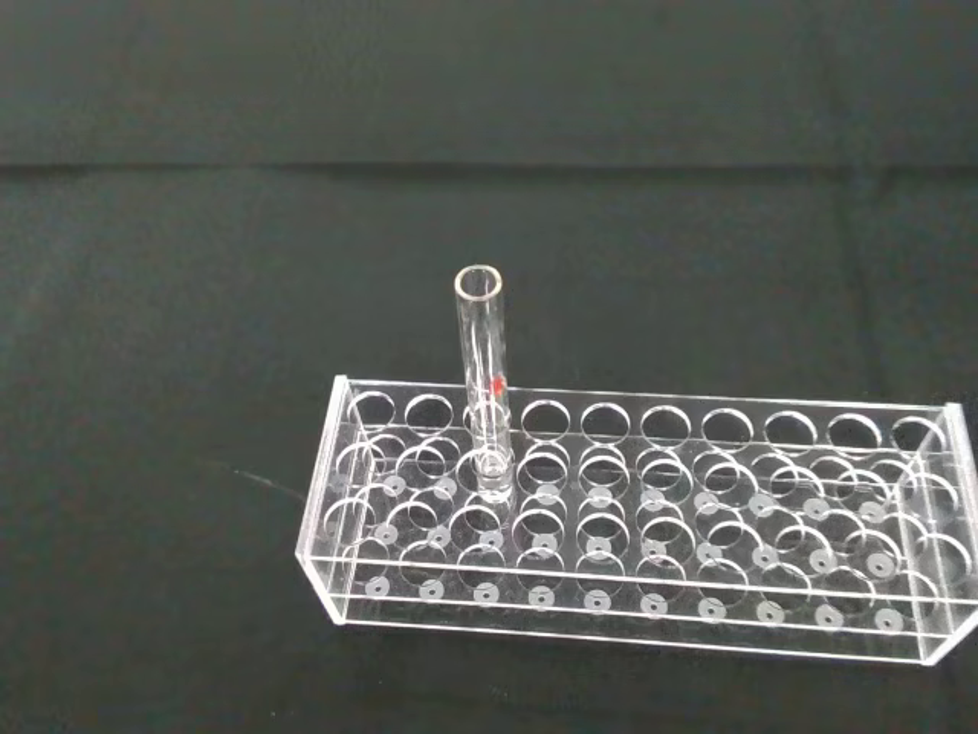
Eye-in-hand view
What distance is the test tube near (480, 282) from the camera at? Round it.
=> From where the picture was taken, the test tube near (480, 282) is about 32 centimeters away.
